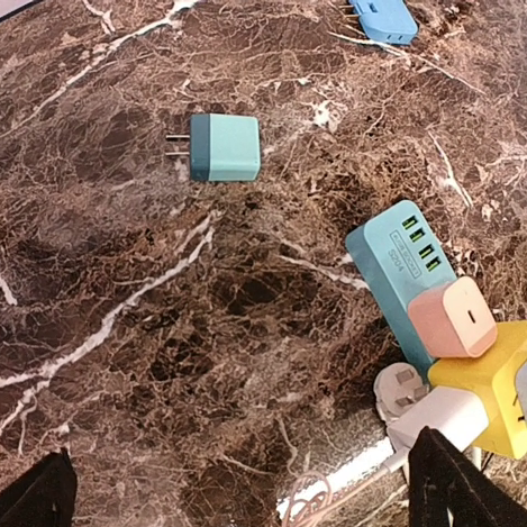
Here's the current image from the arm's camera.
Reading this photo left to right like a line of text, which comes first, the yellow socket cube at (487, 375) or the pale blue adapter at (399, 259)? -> the pale blue adapter
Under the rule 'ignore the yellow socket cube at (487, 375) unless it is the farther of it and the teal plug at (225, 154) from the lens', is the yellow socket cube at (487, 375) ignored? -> yes
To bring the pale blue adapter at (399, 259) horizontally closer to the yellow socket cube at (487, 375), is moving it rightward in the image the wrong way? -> no
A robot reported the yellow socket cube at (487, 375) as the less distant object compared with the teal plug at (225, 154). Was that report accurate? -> yes
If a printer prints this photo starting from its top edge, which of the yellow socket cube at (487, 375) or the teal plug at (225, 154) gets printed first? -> the teal plug
